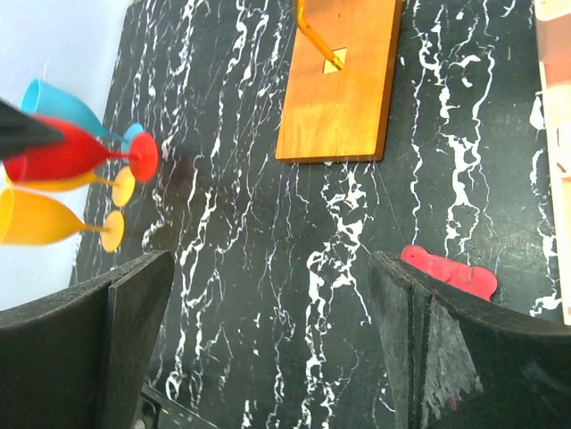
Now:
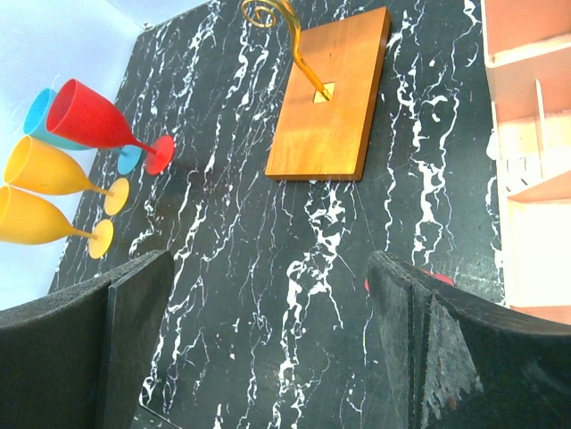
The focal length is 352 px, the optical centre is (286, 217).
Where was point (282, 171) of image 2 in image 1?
[293, 154]
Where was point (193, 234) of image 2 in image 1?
[204, 225]
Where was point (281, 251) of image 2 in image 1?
[299, 241]
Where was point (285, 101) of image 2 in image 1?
[291, 73]
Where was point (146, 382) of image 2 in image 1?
[172, 376]
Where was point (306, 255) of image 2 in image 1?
[326, 245]
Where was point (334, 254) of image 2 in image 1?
[356, 243]
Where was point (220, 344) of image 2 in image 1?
[243, 340]
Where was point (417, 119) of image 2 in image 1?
[444, 85]
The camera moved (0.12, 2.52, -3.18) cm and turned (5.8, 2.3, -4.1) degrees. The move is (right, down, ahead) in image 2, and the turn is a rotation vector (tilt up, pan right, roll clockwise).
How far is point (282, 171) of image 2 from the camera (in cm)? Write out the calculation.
Same point in image 1: (293, 154)
Lens distortion: small
Corrected for the turn = (293, 154) rotated by (-5.8, -2.3, 4.1) degrees = (282, 190)
Shift in y = 190 - 171 = 19 px
Pixels from centre = 190 - 217 = -27 px
Depth = (focal length × move down - pixels from centre × move ahead) / shift = (352 × 2.52 - (-27) × (-3.18)) / 19 = (887.04 - 85.86) / 19 = 801.18 / 19 = 42.2 cm
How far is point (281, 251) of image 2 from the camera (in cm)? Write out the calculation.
Same point in image 1: (299, 241)
Lens distortion: small
Corrected for the turn = (299, 241) rotated by (-5.8, -2.3, 4.1) degrees = (282, 277)
Shift in y = 277 - 251 = 26 px
Pixels from centre = 277 - 217 = 60 px
Depth = (focal length × move down - pixels from centre × move ahead) / shift = (352 × 2.52 - 60 × (-3.18)) / 26 = (887.04 - (-190.8)) / 26 = 1077.84 / 26 = 41.5 cm
